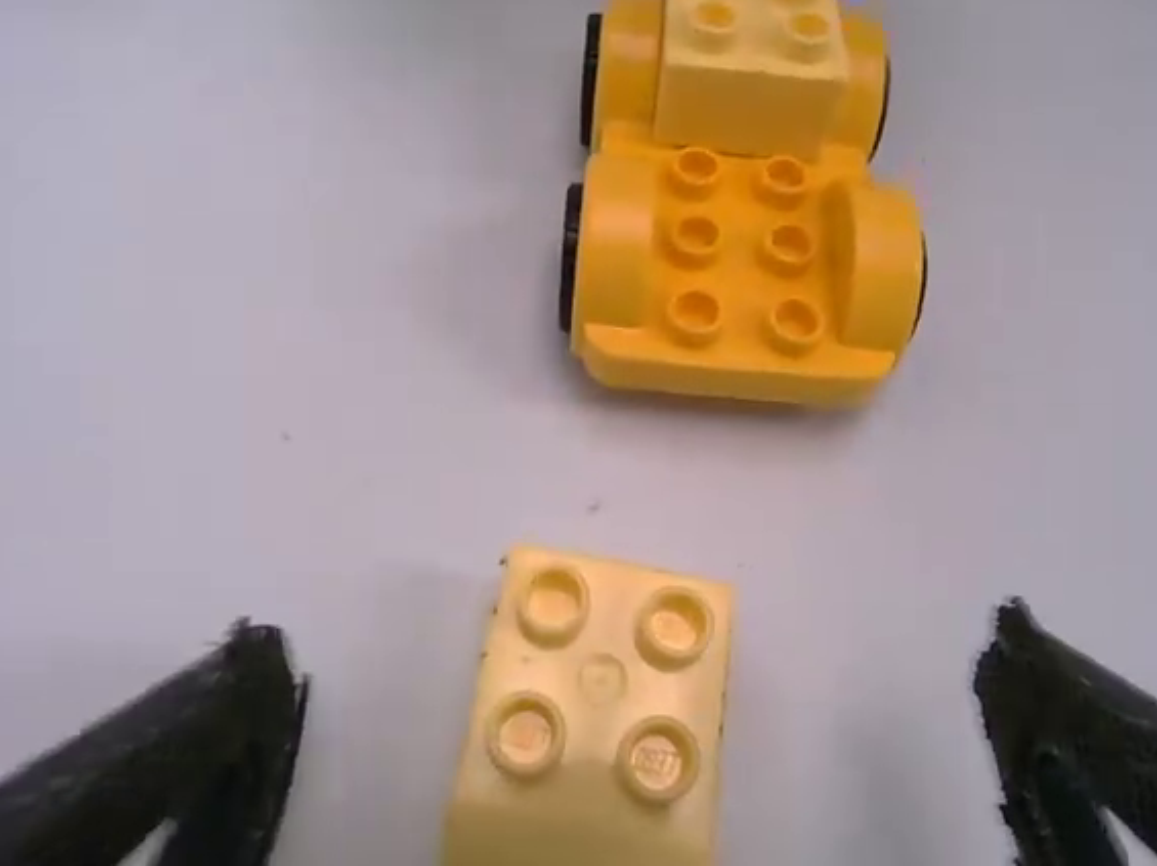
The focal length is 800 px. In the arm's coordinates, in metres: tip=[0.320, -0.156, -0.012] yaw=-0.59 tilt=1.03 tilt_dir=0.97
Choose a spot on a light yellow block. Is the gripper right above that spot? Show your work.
Light yellow block: at (588, 768)
Where the gripper would land: (624, 686)
Error right in the picture ≈ -0.005 m
Error up in the picture ≈ -0.009 m
Picture right, in the arm's axes = (cos(yaw), sin(yaw)) = (cos(-0.59), sin(-0.59)) = (0.831, -0.556)
Picture up, in the arm's axes = (-sin(yaw), cos(yaw)) = (0.556, 0.831)
Move = error right × picture right + error up × picture up = -0.005 × (0.831, -0.556) + (-0.009) × (0.556, 0.831) = (-0.009, -0.005) m
New position = tip + move = (0.320, -0.156) + (-0.009, -0.005) = (0.311, -0.161) m
Length of the move = √((-0.009)² + (-0.005)²) = 0.010 m
Lined up (within 0.02 m)? 0.010 < 0.02, so yes
